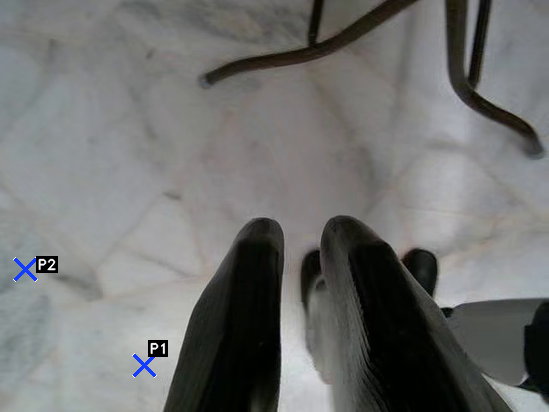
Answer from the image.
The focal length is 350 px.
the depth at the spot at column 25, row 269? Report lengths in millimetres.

around 664 millimetres

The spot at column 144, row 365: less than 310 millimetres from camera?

no

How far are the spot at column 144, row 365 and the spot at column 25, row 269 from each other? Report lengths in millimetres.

around 293 millimetres

